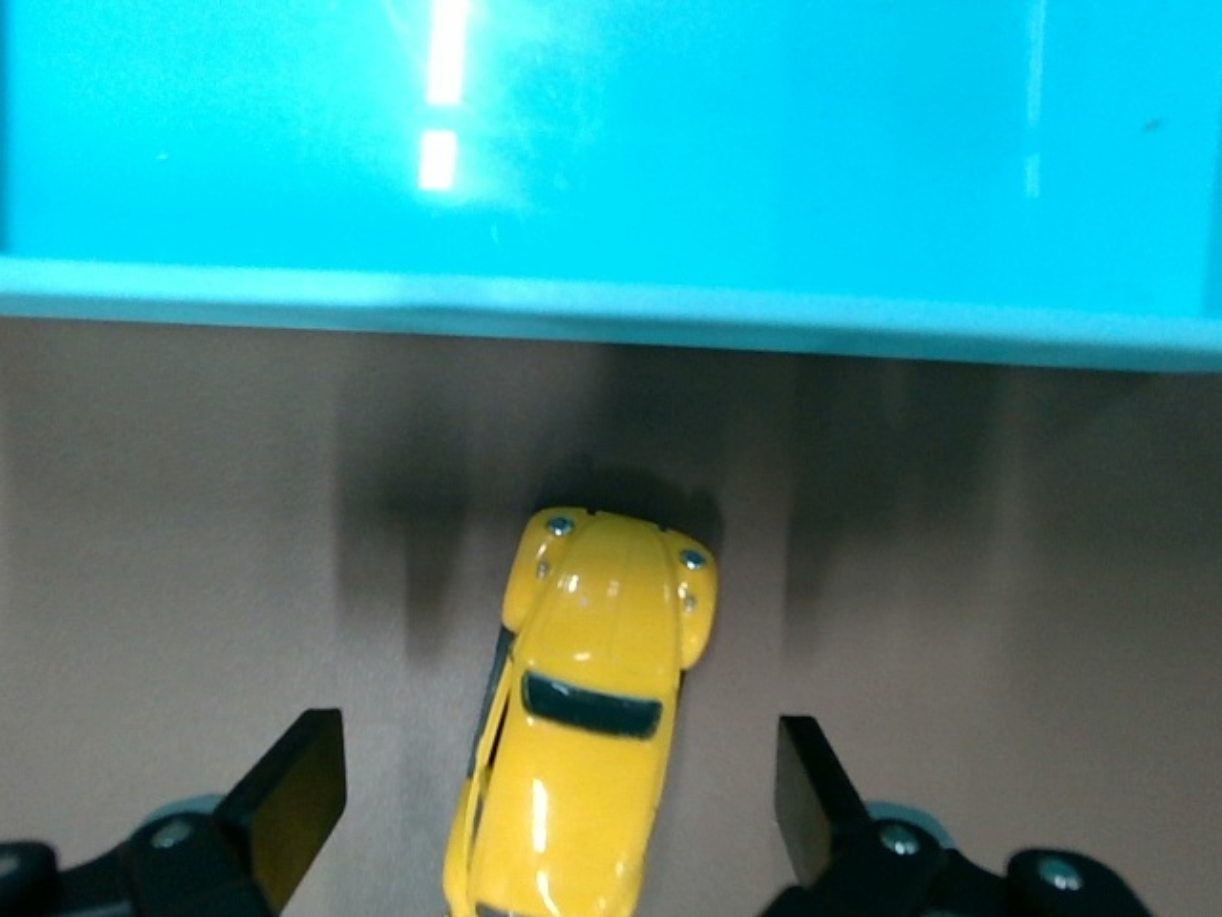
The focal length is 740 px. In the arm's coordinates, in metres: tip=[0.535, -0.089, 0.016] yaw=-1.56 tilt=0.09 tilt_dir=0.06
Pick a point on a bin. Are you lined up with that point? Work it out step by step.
Bin: pixel (442, 113)
Going straight down, the gripper lands at: (567, 730)
Gap right in the picture ≈ -0.030 m
Gap up in the picture ≈ 0.148 m
Picture right, in the arm's axes = (cos(yaw), sin(yaw)) = (cos(-1.56), sin(-1.56)) = (0.011, -1.000)
Picture up, in the arm's axes = (-sin(yaw), cos(yaw)) = (1.000, 0.011)
Move = gap right * picture right + gap up * picture up = -0.030 * (0.011, -1.000) + 0.148 * (1.000, 0.011) = (0.148, 0.032) m
Target = tip + move = (0.535, -0.089) + (0.148, 0.032) = (0.683, -0.057) m
Distance to move = sqrt(0.148^2 + 0.032^2) = 0.151 m
Lined up (within 0.02 m)? 0.151 >= 0.02, so no
